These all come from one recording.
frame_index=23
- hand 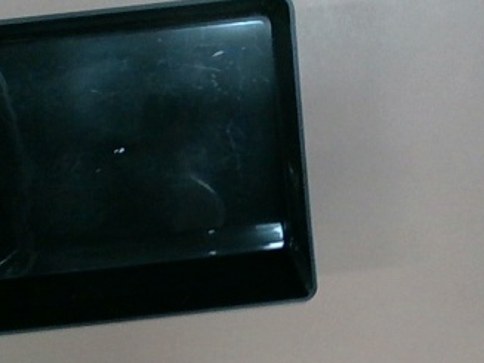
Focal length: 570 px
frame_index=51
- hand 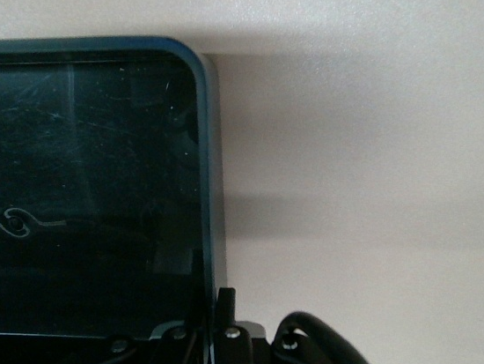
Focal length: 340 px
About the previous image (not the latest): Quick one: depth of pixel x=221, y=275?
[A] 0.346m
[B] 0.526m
[B]

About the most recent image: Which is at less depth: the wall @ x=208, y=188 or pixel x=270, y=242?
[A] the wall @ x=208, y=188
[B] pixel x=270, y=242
[A]

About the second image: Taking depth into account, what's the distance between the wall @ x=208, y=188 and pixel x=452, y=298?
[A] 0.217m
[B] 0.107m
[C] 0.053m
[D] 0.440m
[A]

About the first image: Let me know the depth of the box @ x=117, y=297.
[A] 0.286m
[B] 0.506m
[B]

